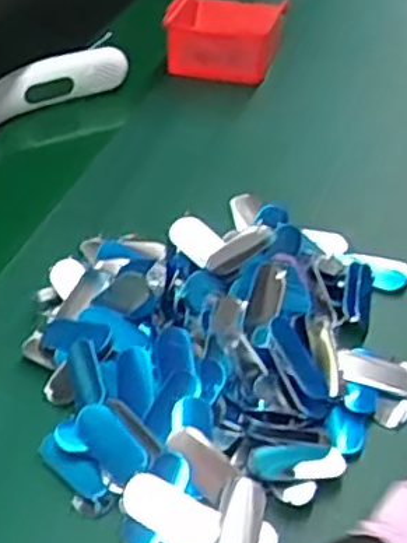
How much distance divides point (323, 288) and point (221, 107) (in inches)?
14.17

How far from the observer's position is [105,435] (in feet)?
1.61

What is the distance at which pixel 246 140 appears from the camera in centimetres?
91.7

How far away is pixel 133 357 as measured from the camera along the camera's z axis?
52.4 centimetres

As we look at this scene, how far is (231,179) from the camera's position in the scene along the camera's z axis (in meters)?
0.96

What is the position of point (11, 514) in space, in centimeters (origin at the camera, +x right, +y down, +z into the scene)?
(-11.4, 14.4, 46.9)

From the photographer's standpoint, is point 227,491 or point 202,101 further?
point 202,101

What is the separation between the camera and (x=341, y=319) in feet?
1.90

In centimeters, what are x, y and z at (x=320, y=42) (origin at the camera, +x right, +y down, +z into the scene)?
(13.4, -26.2, 89.6)

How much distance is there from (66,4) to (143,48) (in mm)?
202

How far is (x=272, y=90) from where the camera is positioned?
87.3 centimetres

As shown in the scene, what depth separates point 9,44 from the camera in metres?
1.56

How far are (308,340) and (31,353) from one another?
194 millimetres

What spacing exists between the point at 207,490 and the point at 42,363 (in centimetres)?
15.6

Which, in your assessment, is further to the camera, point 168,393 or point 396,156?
point 396,156

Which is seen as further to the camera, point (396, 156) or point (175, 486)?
point (396, 156)

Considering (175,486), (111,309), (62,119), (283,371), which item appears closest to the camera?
(175,486)

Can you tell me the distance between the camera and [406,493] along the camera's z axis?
38.4 centimetres

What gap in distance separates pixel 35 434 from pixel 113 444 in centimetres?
5.9

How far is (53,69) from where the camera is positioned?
0.82 m

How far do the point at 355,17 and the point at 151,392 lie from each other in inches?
23.09

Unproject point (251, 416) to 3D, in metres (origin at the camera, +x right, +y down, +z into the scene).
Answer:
(0.028, 0.087, 0.485)

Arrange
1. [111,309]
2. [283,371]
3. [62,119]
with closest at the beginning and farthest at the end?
[283,371], [111,309], [62,119]
